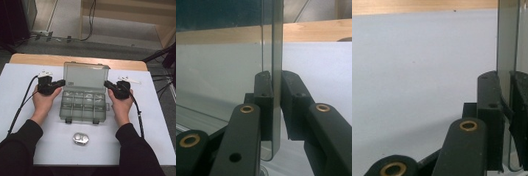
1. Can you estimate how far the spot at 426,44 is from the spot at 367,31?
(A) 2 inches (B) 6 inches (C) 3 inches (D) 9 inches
A
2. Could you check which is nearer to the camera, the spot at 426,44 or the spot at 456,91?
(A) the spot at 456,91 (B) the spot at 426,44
A
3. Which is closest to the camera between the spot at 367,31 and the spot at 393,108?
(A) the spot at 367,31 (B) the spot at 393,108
B
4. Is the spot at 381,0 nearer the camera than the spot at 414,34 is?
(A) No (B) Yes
A
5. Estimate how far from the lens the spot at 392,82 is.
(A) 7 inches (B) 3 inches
A
